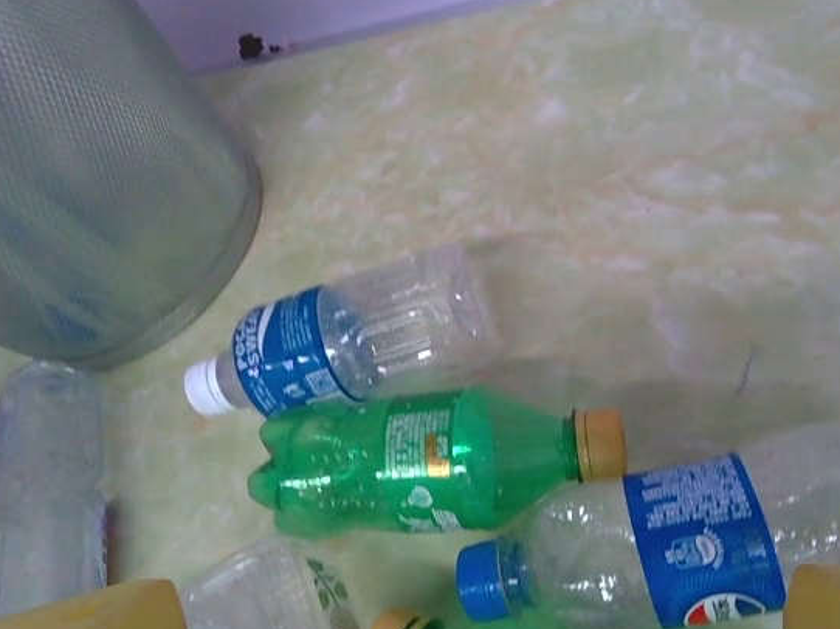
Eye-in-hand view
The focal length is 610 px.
If motion from the blue cap near (478, 570)'s position to the blue-capped bottle near (688, 544)'s position continued one more equal step, would it end up to the left or right of the blue-capped bottle near (688, 544)?
[A] left
[B] right
[B] right
Is a rightward move in the image the correct choice for getting from the blue cap near (478, 570) to the blue-capped bottle near (688, 544)?
[A] yes
[B] no
[A] yes
